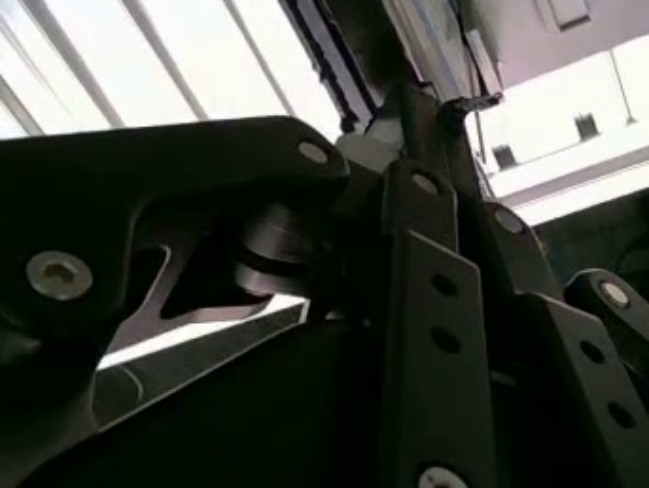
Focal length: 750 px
(1) Which has more distance from the camera: the spot at (x=279, y=108) or the spot at (x=322, y=330)?
Solution: the spot at (x=279, y=108)
(2) Which has more distance from the camera: the spot at (x=108, y=139) or the spot at (x=417, y=106)?
Solution: the spot at (x=417, y=106)
(3) Which has more distance from the camera: the spot at (x=186, y=176) or the spot at (x=203, y=475)?
Solution: the spot at (x=186, y=176)
(4) The spot at (x=186, y=176) to the spot at (x=439, y=369), how far? Report lengths in inches.
Solution: 1.6 inches
(5) Give me the depth of the spot at (x=439, y=369). Report lengths in inches.
Solution: 3.1 inches
(6) Q: distance between the spot at (x=417, y=106) and the spot at (x=279, y=108)? Report lengths in inches.
Solution: 7.9 inches
(7) Checking: how far is the spot at (x=322, y=330) from the spot at (x=203, y=475)? Report lengths in inches.
Solution: 1.0 inches
